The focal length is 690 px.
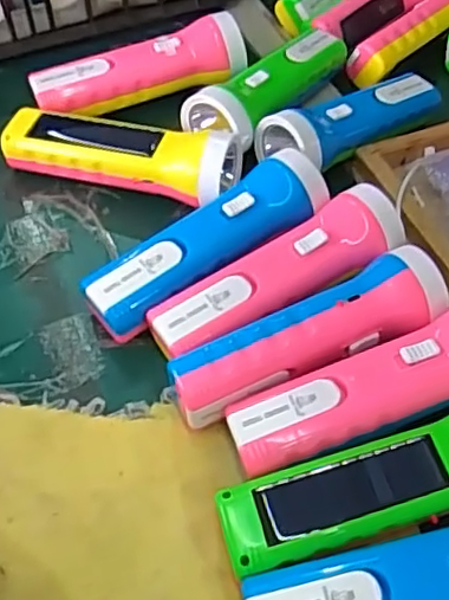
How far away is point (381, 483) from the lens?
33.3 cm

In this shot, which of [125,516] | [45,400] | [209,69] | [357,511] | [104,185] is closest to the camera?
[357,511]

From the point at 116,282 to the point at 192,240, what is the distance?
5.2 centimetres

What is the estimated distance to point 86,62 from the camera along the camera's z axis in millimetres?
524

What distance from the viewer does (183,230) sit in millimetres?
428

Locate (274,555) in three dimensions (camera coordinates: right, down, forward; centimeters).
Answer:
(2.3, 11.7, 32.2)

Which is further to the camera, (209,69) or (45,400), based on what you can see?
(209,69)

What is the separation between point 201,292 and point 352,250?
9.4cm

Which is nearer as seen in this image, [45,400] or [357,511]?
[357,511]

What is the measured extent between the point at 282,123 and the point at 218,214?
0.303 feet

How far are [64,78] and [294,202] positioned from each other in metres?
0.211

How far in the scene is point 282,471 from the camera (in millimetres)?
341

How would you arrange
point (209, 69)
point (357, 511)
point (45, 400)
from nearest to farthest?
point (357, 511), point (45, 400), point (209, 69)

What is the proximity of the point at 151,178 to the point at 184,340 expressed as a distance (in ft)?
0.440

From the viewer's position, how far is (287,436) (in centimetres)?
35.0

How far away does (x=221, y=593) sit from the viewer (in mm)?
340

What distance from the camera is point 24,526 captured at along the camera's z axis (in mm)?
359

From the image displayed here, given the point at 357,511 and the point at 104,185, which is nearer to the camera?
the point at 357,511

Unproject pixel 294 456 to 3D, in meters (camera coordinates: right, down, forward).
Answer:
(0.035, 0.078, 0.348)

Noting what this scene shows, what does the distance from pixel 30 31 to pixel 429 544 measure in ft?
1.638

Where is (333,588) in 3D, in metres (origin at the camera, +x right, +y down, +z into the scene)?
(0.048, 0.126, 0.306)

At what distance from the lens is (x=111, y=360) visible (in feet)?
1.364

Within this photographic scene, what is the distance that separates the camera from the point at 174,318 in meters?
0.394
